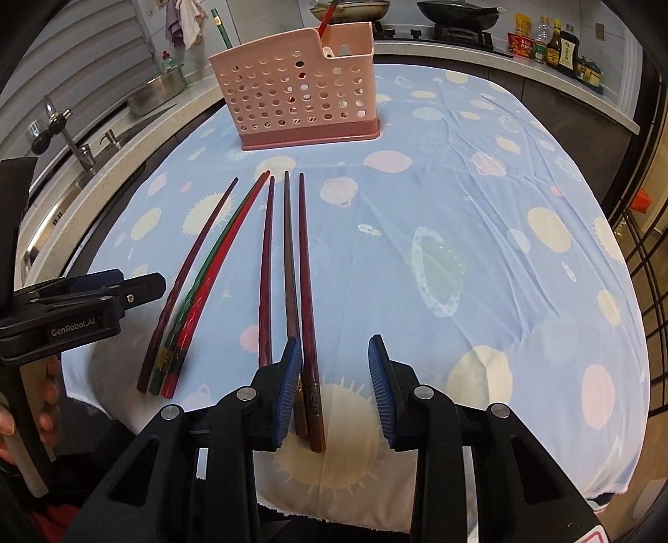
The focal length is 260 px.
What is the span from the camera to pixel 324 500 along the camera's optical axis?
0.102 m

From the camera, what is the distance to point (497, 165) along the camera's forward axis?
0.219 m

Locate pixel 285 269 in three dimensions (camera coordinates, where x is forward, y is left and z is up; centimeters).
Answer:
(18.5, 3.7, 0.8)

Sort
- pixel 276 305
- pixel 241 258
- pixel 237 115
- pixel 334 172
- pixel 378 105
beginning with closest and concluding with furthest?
pixel 276 305
pixel 241 258
pixel 334 172
pixel 237 115
pixel 378 105

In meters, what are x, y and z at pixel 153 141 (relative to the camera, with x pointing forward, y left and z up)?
(0.359, 0.360, 0.274)

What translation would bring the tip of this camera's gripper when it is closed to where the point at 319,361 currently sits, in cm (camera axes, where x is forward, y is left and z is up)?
(1.7, 1.1, -1.1)

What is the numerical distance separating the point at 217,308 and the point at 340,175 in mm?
164

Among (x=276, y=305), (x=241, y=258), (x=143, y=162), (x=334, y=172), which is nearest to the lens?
(x=276, y=305)

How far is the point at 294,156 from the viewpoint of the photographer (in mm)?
269

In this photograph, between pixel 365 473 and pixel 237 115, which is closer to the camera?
pixel 365 473

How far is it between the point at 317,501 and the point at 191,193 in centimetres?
32.9

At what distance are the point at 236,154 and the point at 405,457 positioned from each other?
0.367m

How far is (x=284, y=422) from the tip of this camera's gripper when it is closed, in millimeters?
57

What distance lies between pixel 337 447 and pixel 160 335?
0.518ft

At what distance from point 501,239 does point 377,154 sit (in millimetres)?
153

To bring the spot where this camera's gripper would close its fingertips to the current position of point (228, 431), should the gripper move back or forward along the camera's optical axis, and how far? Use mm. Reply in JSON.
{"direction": "back", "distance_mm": 70}

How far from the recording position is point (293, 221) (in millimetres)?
211

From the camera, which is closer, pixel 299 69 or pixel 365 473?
pixel 365 473

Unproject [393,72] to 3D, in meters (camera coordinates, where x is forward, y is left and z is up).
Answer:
(0.414, -0.125, 0.451)

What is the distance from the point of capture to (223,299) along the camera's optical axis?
180 mm

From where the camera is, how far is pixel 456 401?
120 mm

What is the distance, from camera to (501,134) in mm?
255

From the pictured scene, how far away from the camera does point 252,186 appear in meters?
0.251

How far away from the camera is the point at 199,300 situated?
0.181 meters

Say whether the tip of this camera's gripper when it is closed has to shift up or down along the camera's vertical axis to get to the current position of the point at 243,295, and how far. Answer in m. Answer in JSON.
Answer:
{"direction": "up", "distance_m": 0.026}

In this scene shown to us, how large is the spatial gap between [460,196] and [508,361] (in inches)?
5.68

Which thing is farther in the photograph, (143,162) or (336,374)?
(143,162)
